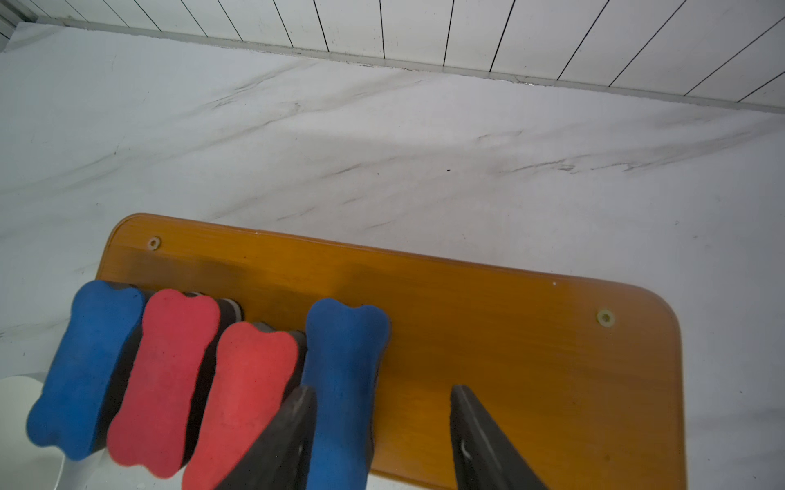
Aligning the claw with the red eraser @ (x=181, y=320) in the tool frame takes 0.09 m left and 0.00 m up.
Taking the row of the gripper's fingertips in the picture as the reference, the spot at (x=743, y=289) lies above it.
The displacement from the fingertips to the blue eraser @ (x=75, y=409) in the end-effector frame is 0.14 m left, 0.03 m down and 0.02 m forward.
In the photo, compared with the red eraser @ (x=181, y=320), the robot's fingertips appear lower.
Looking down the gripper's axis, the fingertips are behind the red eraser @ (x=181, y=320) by 0.04 m.
